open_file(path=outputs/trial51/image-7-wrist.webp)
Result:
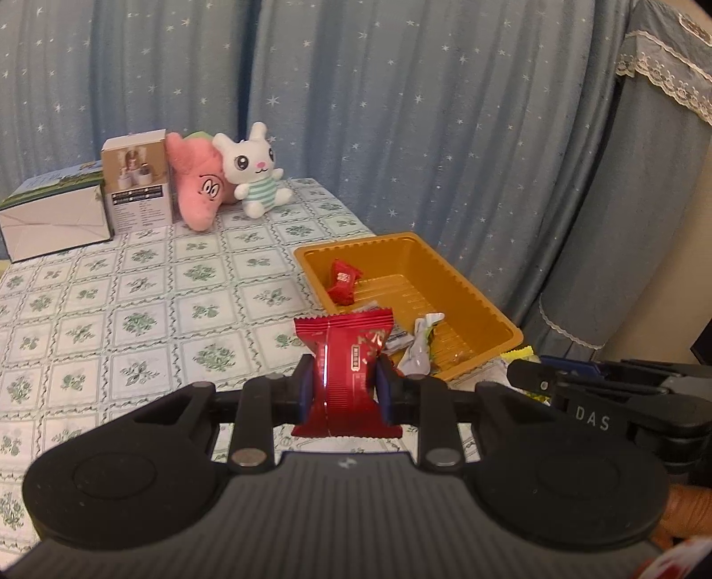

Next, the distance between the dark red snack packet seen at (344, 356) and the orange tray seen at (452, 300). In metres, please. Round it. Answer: 0.36 metres
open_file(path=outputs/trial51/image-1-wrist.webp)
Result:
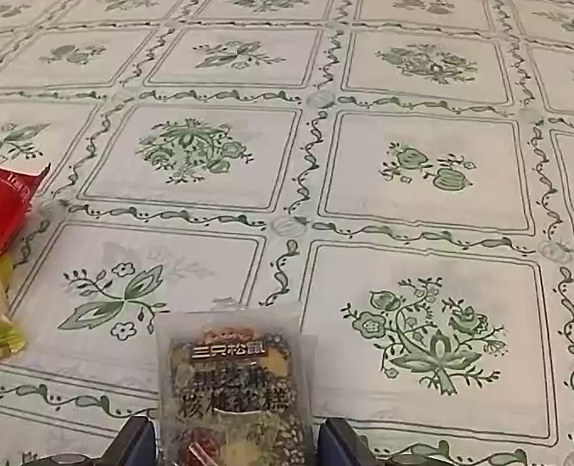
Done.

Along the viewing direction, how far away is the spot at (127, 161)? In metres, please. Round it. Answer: 0.27 metres
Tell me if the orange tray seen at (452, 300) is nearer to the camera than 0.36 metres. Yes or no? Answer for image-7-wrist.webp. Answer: No
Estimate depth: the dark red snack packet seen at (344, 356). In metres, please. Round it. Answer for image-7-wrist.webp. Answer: 0.14 metres
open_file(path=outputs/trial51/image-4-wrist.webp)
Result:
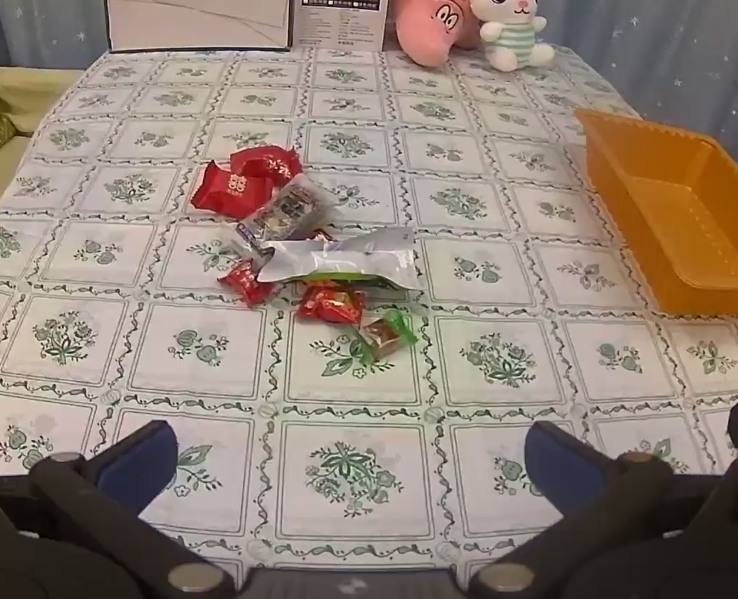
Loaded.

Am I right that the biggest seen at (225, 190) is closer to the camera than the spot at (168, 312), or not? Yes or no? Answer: No
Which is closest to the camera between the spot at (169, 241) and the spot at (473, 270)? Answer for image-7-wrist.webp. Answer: The spot at (169, 241)
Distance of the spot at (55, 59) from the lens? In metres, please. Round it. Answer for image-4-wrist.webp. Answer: 1.11 metres
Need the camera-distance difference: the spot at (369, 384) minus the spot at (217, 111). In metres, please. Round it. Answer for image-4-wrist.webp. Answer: -0.21 metres
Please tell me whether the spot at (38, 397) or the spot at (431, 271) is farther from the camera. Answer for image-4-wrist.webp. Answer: The spot at (431, 271)
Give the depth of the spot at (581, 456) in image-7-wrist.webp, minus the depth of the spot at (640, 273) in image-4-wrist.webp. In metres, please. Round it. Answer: -0.39 metres
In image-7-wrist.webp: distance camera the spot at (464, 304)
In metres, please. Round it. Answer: 0.45 metres
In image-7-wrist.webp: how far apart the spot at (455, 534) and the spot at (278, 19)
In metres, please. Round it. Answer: 0.88 metres
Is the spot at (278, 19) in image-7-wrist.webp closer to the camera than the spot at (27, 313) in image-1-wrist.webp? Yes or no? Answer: No
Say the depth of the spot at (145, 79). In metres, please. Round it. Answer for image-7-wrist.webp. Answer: 0.63 metres
